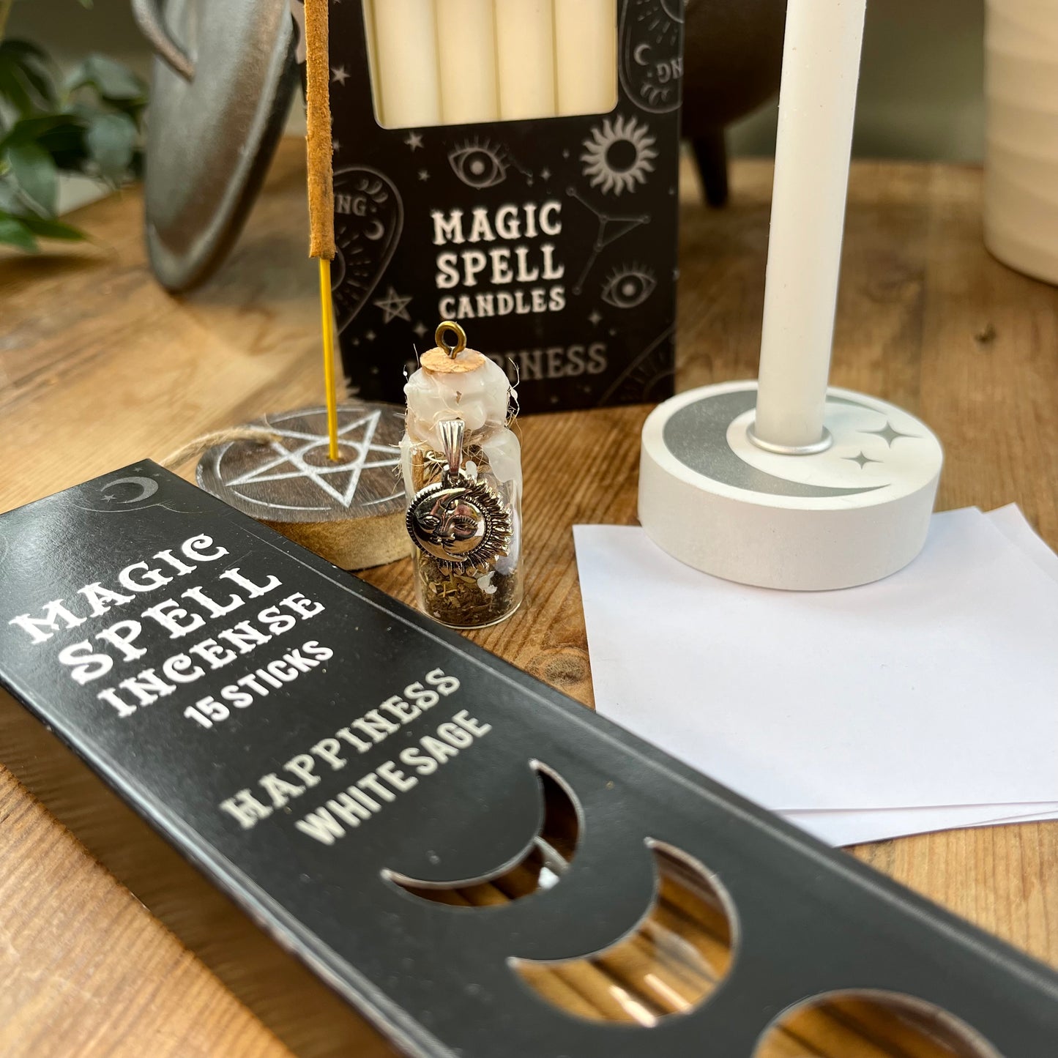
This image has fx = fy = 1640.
Compute the real length of the glass spell bottle at (463, 485). [inches] About 2.4 inches
Compute the real length of the white candle holder at (787, 492). [inches] About 2.4 inches
Compute the real length of the gold charm at (459, 513). [inches] About 1.1 inches
Please work out how wide the gold charm at (459, 513) is. [inches] About 0.8 inches
how wide the glass spell bottle at (463, 485) is? [inches] About 0.9 inches
If you stretched a string from the glass spell bottle at (463, 485) straight to the wooden incense holder at (321, 484), how long would it be? [inches] About 2.1 inches
how far is it the gold charm at (459, 513) to the white candle holder at (787, 492)
[inches] About 2.8 inches
